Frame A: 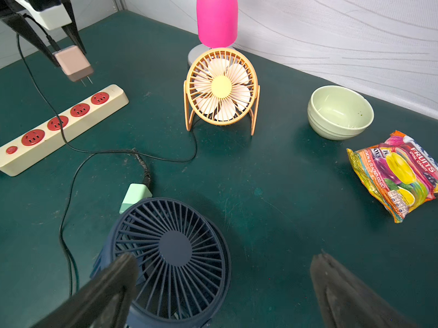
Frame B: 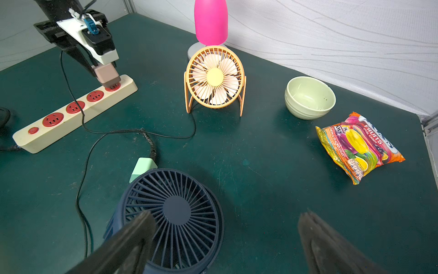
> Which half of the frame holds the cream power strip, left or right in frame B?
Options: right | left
left
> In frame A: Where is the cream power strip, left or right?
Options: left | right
left
